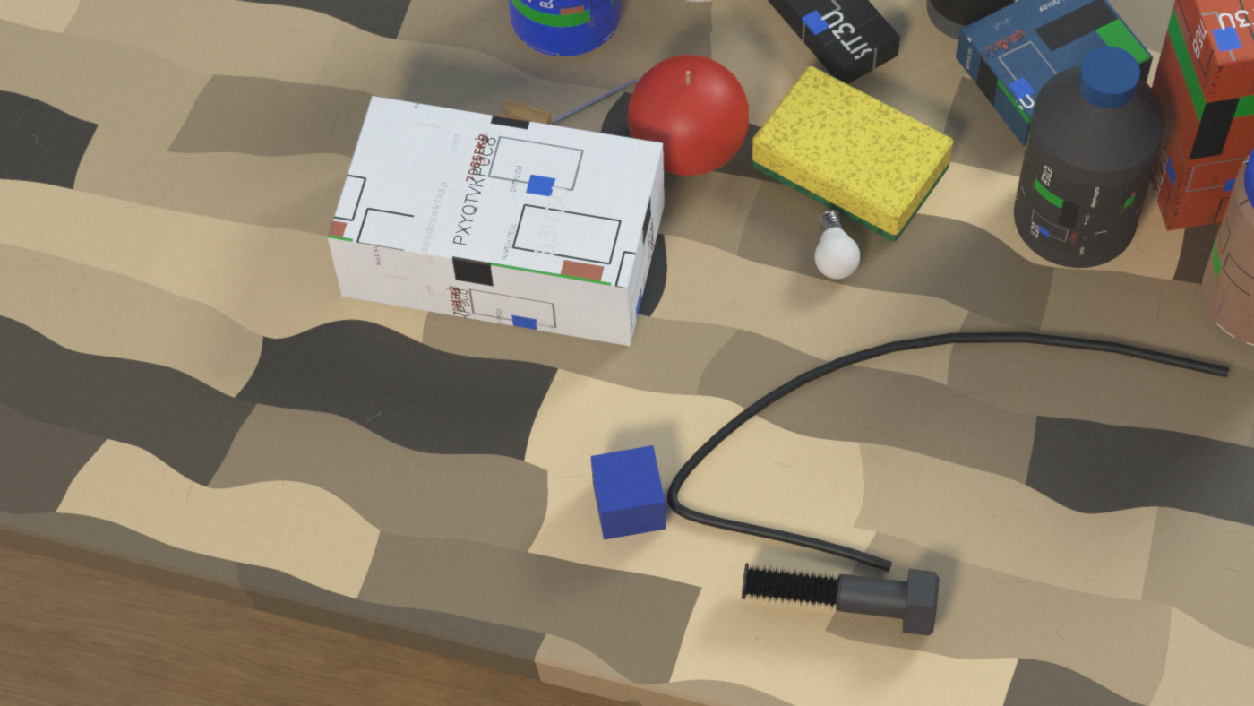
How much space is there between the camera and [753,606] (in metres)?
1.324

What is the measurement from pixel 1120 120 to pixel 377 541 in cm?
44.7

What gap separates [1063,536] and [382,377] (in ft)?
1.235

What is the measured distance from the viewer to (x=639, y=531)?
1.343 metres

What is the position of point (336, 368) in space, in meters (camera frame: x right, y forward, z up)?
(-0.159, 1.398, -0.009)

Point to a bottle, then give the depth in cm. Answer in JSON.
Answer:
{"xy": [1088, 160], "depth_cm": 133.0}

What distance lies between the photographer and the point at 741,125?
141.9cm

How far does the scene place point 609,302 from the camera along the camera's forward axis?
136.2 centimetres

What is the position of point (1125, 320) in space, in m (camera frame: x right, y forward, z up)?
(0.274, 1.400, 0.018)

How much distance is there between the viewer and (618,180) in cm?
137.7

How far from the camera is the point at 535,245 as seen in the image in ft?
4.457

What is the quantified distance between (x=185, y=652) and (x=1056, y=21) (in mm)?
982

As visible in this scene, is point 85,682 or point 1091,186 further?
point 85,682

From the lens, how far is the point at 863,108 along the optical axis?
56.65 inches

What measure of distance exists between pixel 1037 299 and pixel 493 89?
13.32 inches

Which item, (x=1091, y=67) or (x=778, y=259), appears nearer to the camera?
(x=1091, y=67)

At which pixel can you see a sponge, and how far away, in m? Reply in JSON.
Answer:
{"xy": [852, 153], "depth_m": 1.424}

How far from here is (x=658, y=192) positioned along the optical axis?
1408mm
